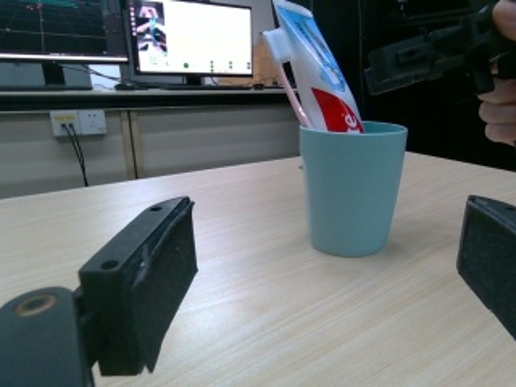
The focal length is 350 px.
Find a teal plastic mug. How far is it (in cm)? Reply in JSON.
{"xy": [352, 162], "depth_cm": 25.1}
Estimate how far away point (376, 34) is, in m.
1.451
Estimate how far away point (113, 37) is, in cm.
151.4
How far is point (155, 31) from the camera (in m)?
1.570
